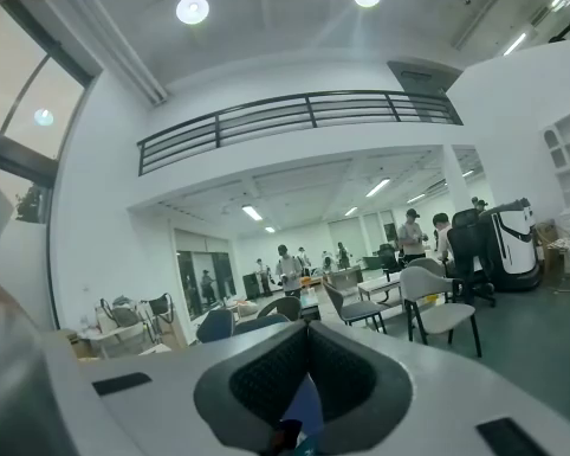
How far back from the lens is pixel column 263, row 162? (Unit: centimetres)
Approximately 248.9 cm

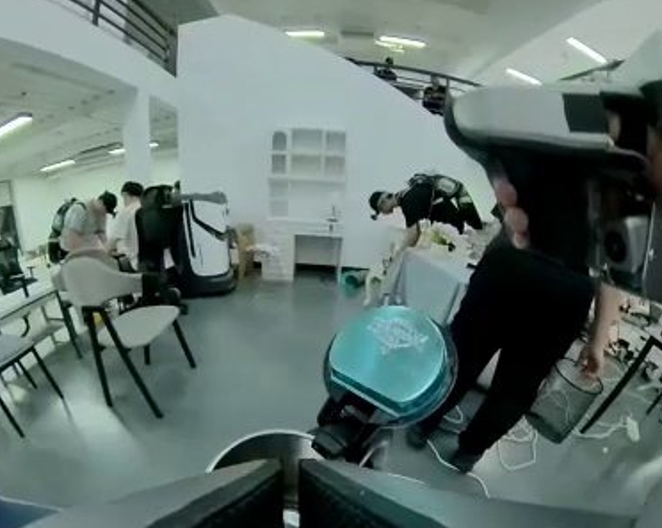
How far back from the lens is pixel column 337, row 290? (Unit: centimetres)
Approximately 344.0 cm

